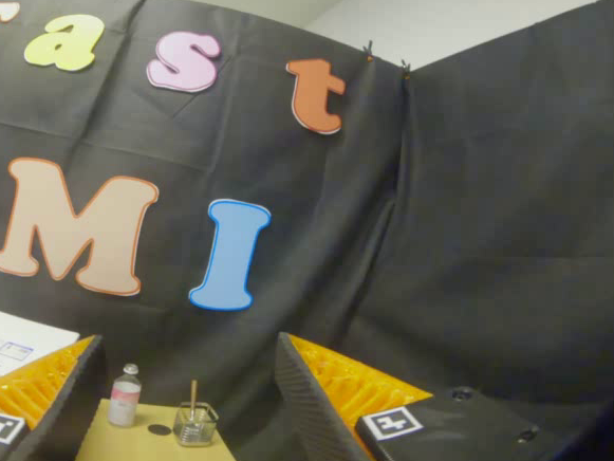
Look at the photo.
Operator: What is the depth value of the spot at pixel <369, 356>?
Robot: Around 100.3 centimetres
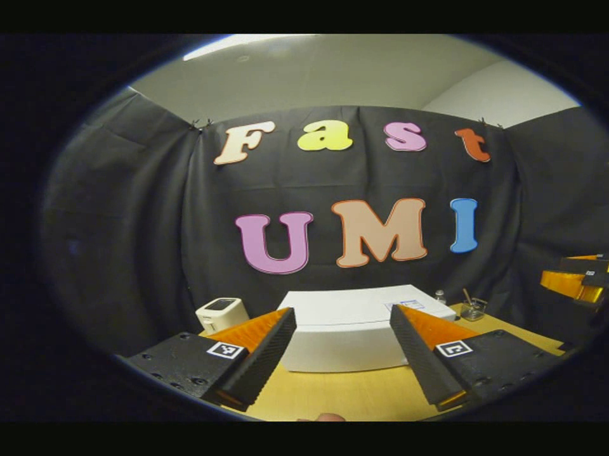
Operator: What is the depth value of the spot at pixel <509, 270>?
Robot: Around 60.9 centimetres
